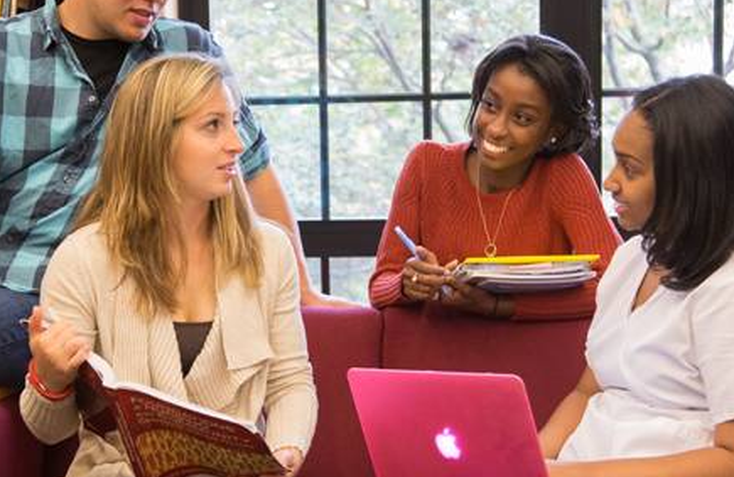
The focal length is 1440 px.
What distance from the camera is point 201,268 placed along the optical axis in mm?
2297

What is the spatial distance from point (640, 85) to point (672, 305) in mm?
1858

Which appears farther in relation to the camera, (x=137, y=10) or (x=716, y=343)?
(x=137, y=10)

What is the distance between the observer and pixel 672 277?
6.71ft

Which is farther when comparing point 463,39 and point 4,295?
point 463,39

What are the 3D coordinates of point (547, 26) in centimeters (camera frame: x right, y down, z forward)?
(47, -55, 378)

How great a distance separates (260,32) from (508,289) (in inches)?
63.1

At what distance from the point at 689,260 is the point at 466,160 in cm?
79

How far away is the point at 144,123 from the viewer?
7.38 feet

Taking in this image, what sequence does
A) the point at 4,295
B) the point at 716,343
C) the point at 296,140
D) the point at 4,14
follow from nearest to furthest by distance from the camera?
the point at 716,343 < the point at 4,295 < the point at 4,14 < the point at 296,140

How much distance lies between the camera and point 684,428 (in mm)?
2007

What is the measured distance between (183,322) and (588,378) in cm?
64

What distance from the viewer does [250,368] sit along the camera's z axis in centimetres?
223

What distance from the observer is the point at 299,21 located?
151 inches

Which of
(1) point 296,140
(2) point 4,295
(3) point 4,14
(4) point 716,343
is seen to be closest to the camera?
(4) point 716,343

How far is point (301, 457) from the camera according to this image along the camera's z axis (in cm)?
219

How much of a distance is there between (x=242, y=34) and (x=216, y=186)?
1.69 metres

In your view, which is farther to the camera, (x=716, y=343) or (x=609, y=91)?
(x=609, y=91)

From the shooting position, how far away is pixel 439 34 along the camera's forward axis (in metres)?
3.82

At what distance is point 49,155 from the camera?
260 centimetres

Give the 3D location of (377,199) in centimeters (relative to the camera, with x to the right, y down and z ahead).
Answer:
(3, -10, 386)

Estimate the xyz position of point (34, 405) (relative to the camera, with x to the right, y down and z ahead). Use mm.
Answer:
(-508, 256, 2177)

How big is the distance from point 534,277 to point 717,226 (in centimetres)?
50
